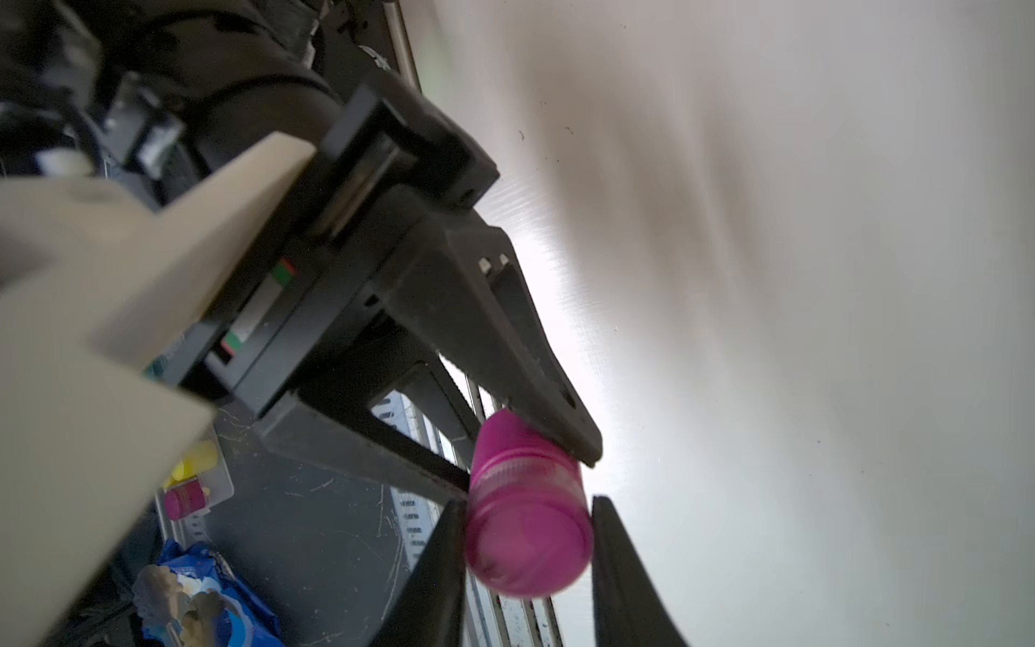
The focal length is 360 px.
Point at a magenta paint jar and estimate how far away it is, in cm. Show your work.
Location: (530, 527)
Edge pixels: (468, 501), (587, 507)
Span in pixels = sqrt((587 - 468)**2 + (507 - 501)**2) = 119 px
Real span ~ 2.9 cm
Distance from the camera = focal length * real span / span in pixels = 360 * 2.9 / 119 = 8.8 cm
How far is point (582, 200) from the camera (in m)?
0.239
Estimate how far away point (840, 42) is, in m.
0.183
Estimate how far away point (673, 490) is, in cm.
23.3
